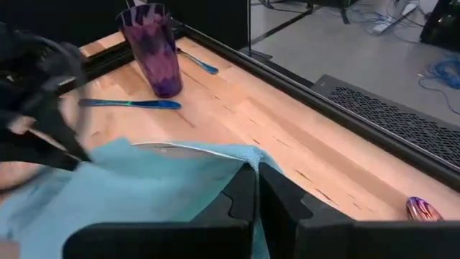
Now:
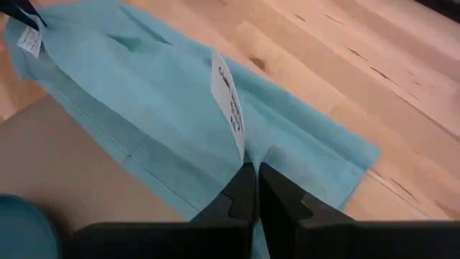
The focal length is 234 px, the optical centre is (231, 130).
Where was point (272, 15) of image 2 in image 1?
[232, 138]
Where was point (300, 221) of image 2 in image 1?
on the gripper
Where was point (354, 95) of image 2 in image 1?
hidden
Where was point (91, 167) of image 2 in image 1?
out of view
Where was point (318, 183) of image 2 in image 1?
out of view
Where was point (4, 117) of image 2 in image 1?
out of view
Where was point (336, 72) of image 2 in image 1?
hidden
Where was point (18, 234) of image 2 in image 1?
out of view
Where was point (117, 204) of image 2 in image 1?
out of view
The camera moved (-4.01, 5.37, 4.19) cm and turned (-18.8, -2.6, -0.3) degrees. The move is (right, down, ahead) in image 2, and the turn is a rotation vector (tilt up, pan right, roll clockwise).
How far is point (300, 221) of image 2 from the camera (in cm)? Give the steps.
Same point in image 1: it moves with the camera, so can't triangulate
Estimated depth: about 5.7 cm
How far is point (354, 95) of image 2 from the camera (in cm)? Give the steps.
Same point in image 1: hidden, so can't triangulate
Estimated depth: about 27.7 cm
